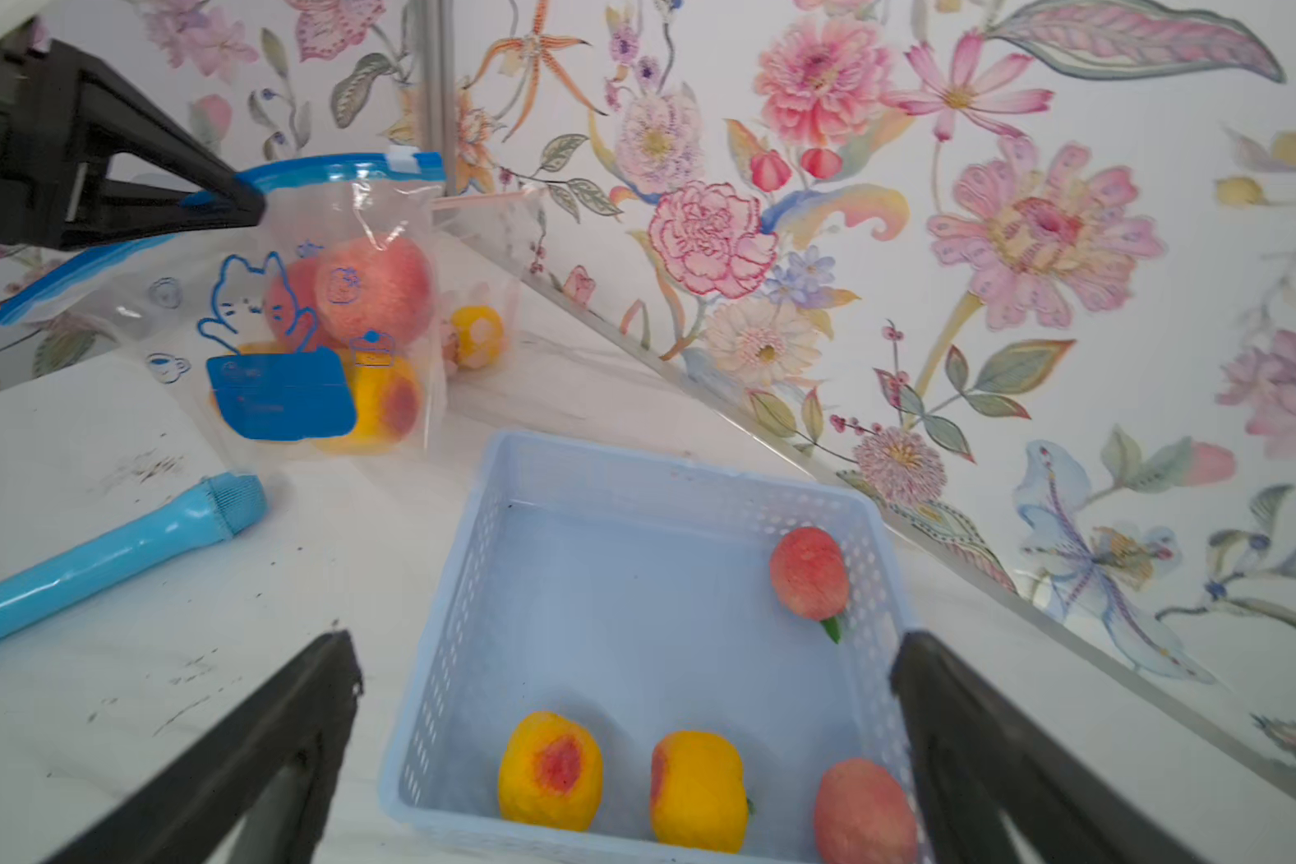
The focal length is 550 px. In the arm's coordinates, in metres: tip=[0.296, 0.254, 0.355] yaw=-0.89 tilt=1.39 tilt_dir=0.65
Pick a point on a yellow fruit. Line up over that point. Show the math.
Yellow fruit: at (548, 781)
Going straight down, the gripper lands: below the picture
Offset right in the picture ~ 0.005 m
Offset up in the picture ~ 0.071 m
Picture right, in the arm's axes = (cos(yaw), sin(yaw)) = (cos(-0.89), sin(-0.89)) = (0.629, -0.777)
Picture up, in the arm's axes = (-sin(yaw), cos(yaw)) = (0.777, 0.629)
Move = offset right * picture right + offset up * picture up = 0.005 * (0.629, -0.777) + 0.071 * (0.777, 0.629) = (0.058, 0.041) m
New position = tip + move = (0.296, 0.254) + (0.058, 0.041) = (0.354, 0.295) m
Distance to move = sqrt(0.058**2 + 0.041**2) = 0.071 m
Lined up to begin with (within 0.02 m)? 0.071 >= 0.02, so no
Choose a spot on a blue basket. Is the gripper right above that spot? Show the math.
Blue basket: at (608, 613)
Going straight down, the gripper lands: below the picture
Offset right in the picture ~ 0.044 m
Offset up in the picture ~ 0.197 m
Picture right, in the arm's axes = (cos(yaw), sin(yaw)) = (cos(-0.89), sin(-0.89)) = (0.629, -0.777)
Picture up, in the arm's axes = (-sin(yaw), cos(yaw)) = (0.777, 0.629)
Move = offset right * picture right + offset up * picture up = 0.044 * (0.629, -0.777) + 0.197 * (0.777, 0.629) = (0.181, 0.090) m
New position = tip + move = (0.296, 0.254) + (0.181, 0.090) = (0.477, 0.344) m
Distance to move = sqrt(0.181**2 + 0.090**2) = 0.202 m
Lined up (within 0.02 m)? 0.202 >= 0.02, so no
